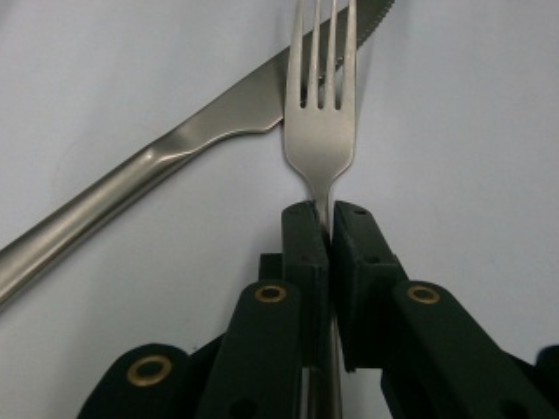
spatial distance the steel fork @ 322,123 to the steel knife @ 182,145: 4.5 cm
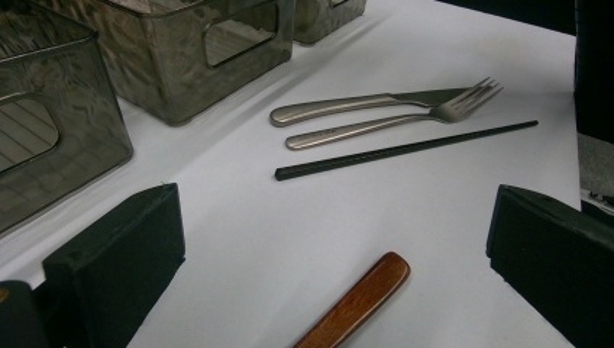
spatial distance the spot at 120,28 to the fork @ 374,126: 18.0 cm
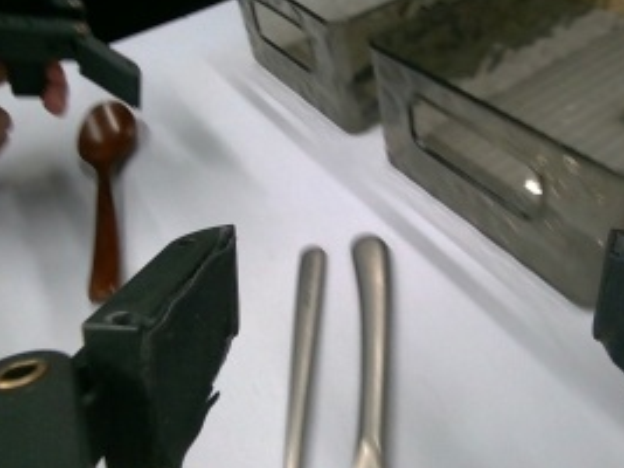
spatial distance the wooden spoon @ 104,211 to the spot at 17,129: 17.4 cm
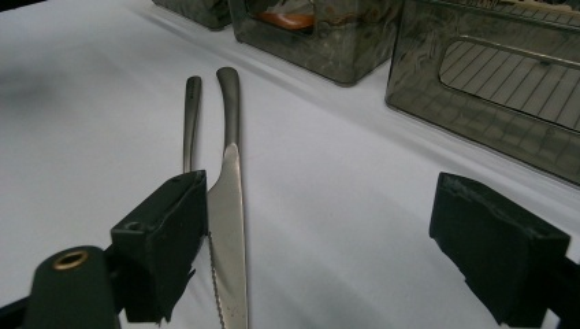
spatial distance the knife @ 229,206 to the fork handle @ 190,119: 8.8 cm
